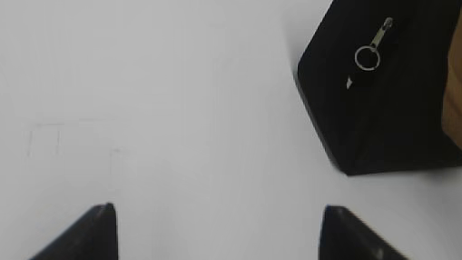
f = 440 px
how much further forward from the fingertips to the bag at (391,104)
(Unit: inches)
around 9.3in
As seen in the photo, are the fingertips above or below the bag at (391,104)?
below
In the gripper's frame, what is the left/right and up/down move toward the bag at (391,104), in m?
right by 0.138m; down by 0.041m
